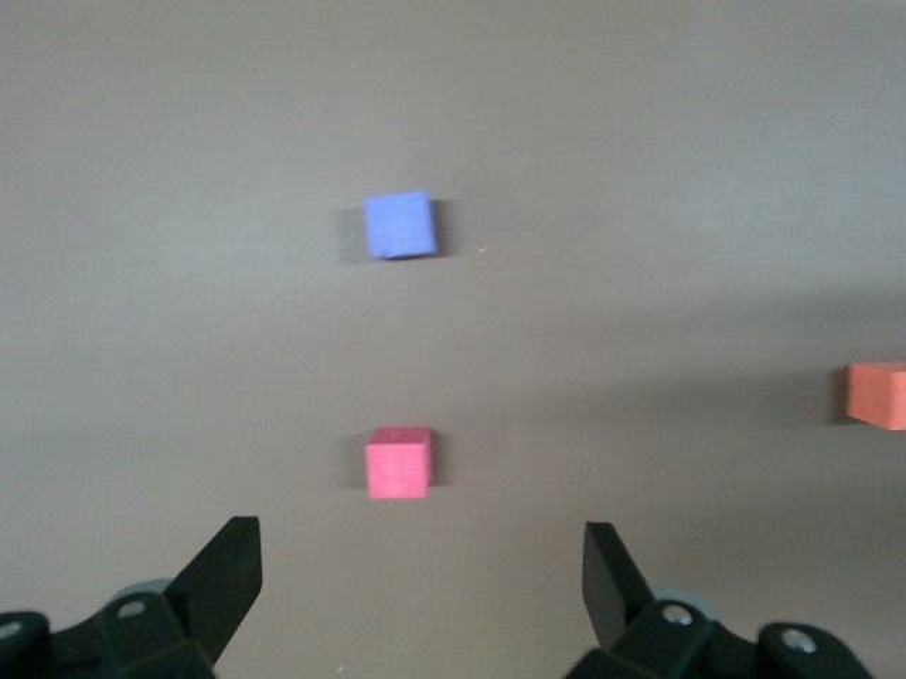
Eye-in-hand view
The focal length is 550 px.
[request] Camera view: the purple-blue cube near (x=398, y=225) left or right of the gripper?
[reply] For the purple-blue cube near (x=398, y=225), it's left.
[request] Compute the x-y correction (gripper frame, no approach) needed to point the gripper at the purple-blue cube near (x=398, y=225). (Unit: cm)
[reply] It's 4.7cm left and 14.6cm up in the gripper's frame.
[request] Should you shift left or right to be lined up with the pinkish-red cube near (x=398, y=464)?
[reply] Left.
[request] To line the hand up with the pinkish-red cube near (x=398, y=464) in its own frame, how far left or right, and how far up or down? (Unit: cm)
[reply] The alignment correction needed for the pinkish-red cube near (x=398, y=464) in the gripper's own frame is 5.1cm left and 9.6cm down.
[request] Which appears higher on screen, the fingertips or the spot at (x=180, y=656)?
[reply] In the photo, the fingertips appear higher than the spot at (x=180, y=656).
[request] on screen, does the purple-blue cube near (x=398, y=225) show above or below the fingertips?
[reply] The purple-blue cube near (x=398, y=225) appears above the fingertips in the photo.
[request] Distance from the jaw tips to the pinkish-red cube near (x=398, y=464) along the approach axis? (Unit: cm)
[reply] That'd be 39.7cm.
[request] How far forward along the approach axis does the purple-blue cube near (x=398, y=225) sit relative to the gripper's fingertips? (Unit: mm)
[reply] 382mm forward.
